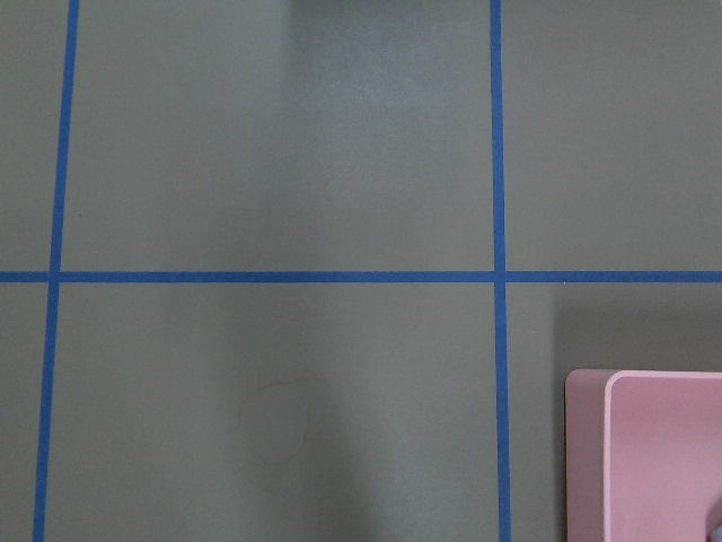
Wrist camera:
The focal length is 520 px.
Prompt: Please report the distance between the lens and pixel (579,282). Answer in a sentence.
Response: From the lens, pixel (579,282) is about 463mm away.

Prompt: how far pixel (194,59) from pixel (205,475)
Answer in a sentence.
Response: The estimated distance from pixel (205,475) to pixel (194,59) is 380mm.

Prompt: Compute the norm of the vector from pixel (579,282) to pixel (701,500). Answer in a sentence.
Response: In the real scene, pixel (579,282) and pixel (701,500) are separated by 208mm, point to point.

